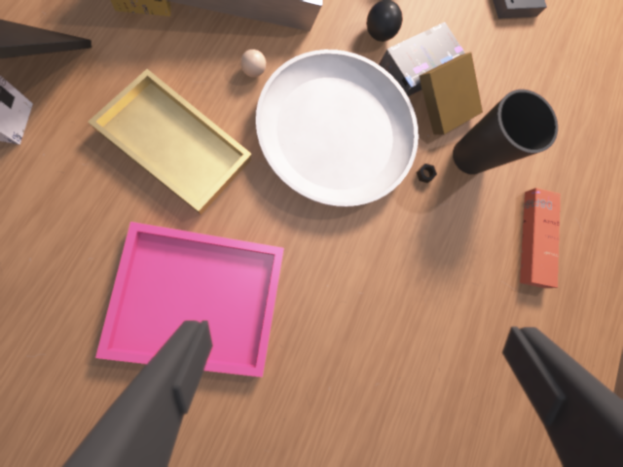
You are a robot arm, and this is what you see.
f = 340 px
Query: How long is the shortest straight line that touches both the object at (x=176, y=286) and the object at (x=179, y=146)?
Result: 2 centimeters.
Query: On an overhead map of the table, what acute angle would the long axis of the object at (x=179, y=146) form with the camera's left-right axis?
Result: 38°.
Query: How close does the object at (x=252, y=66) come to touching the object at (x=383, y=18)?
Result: 13 centimeters.
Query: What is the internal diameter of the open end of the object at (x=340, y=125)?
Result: 17 centimeters.
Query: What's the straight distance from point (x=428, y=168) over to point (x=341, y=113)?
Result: 12 centimeters.
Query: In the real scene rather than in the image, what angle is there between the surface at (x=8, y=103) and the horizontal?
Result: 90°.
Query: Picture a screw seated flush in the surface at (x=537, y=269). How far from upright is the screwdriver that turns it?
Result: 1°.
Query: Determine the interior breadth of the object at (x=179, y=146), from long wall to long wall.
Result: 7 centimeters.
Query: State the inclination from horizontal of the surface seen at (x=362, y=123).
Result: 0°.
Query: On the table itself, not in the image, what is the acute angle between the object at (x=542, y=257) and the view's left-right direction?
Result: 80°.
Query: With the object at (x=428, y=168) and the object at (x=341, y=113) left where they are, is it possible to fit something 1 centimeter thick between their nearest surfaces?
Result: Yep.
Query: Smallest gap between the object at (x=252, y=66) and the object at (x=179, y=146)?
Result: 7 centimeters.
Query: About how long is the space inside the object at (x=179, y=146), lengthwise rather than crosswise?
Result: 13 centimeters.
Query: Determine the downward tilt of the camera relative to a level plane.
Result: 76°.
